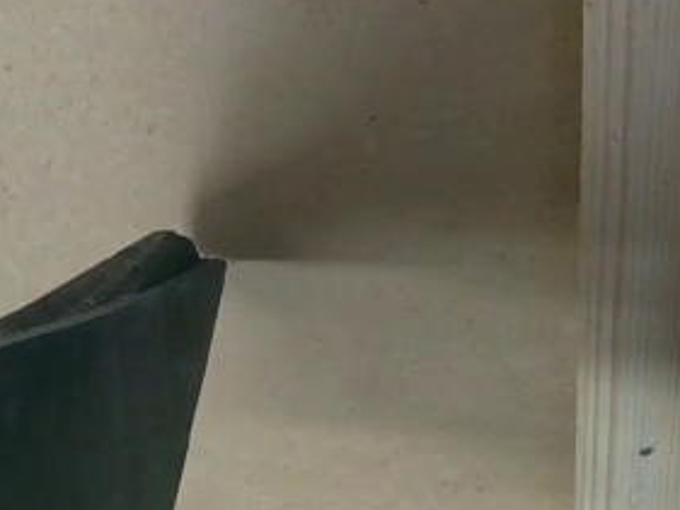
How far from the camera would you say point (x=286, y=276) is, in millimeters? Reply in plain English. Point (x=286, y=276) is at a depth of 165 millimetres.
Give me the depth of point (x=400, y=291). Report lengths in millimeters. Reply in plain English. In this image, the depth of point (x=400, y=291) is roughly 160 millimetres.
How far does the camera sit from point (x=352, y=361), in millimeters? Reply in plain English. The camera sees point (x=352, y=361) at a depth of 171 millimetres.
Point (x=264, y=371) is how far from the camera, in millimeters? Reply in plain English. In camera coordinates, point (x=264, y=371) has a depth of 179 millimetres.
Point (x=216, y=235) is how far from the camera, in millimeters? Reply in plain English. Point (x=216, y=235) appears at a camera distance of 164 millimetres.
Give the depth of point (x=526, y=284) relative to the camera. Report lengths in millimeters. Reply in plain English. Point (x=526, y=284) sits 153 millimetres from the camera.
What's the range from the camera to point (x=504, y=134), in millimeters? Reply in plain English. Measured from the camera, point (x=504, y=134) is 140 millimetres away.
